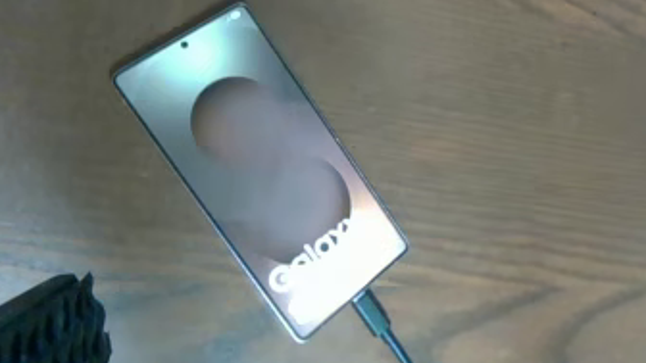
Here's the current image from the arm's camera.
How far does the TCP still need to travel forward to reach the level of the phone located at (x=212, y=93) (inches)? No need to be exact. 8 in from the fingertips.
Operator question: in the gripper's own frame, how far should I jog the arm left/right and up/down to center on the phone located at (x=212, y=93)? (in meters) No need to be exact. You'd move 0.10 m to the left and 0.07 m down.
